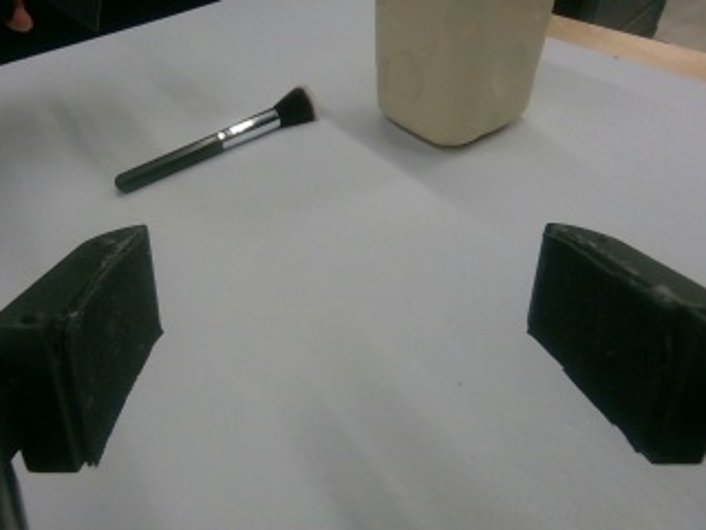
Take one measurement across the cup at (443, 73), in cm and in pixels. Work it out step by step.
Real size: about 9.5 cm
Edge pixels: (378, 73), (535, 73)
Size in pixels = 535 - 378 = 157 px
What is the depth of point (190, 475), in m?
0.18
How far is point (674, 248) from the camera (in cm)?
22.9
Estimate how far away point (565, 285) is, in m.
0.09
